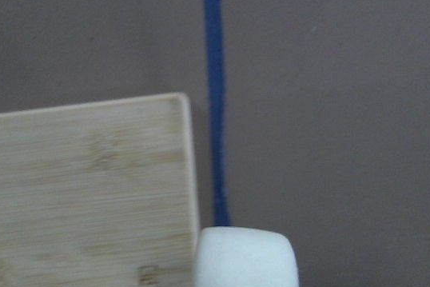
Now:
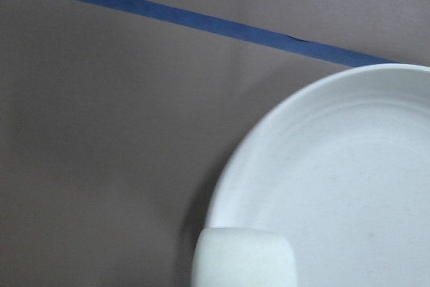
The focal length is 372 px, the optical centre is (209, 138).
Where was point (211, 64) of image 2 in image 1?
out of view
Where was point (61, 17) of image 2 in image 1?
out of view
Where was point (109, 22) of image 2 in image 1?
out of view
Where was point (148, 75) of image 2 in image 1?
out of view
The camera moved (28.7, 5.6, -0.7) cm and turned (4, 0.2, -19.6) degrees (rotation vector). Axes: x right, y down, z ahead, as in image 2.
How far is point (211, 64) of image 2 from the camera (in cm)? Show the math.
Same point in image 1: out of view, so can't triangulate
Depth: about 22.7 cm
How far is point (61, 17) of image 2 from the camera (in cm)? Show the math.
Same point in image 1: out of view, so can't triangulate
Depth: about 22.6 cm
